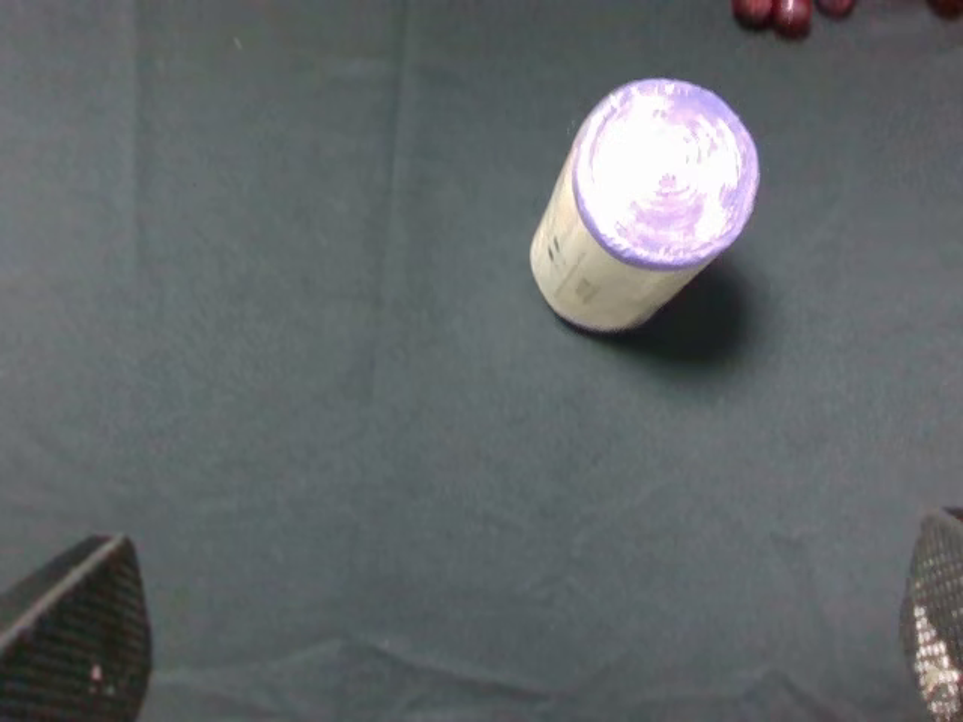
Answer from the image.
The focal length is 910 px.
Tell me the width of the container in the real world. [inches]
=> Just about 2.5in.
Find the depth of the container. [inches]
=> That's 11.8in.
